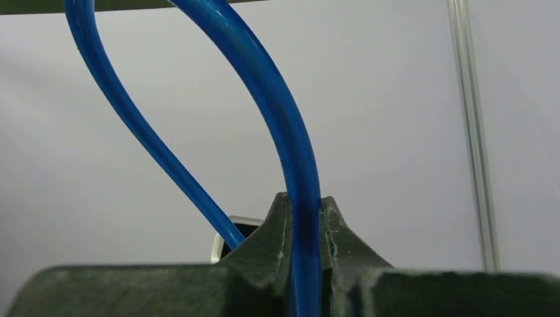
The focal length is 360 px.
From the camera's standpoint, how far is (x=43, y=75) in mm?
654

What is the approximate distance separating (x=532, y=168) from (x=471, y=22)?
0.352 metres

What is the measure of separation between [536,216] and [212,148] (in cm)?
66.7

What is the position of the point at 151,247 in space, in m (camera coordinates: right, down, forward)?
(-0.238, 0.165, 0.689)

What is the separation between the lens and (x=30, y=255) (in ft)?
2.139

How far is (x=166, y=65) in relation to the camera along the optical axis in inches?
27.12

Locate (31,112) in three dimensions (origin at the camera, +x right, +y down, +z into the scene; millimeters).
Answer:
(-425, -79, 650)

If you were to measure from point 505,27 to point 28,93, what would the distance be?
902 millimetres

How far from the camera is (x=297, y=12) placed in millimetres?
738

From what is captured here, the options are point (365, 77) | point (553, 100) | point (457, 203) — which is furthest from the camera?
point (457, 203)

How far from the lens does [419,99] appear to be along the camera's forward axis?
79.2 cm

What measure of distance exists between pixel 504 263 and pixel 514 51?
0.475 meters

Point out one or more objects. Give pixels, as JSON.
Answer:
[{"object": "blue cable", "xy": [303, 181]}]

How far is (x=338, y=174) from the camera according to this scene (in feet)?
2.490

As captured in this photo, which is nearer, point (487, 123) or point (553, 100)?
point (553, 100)

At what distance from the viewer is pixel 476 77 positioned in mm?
794

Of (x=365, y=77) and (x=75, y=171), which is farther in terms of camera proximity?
(x=365, y=77)

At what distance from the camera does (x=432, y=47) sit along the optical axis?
79.7 cm
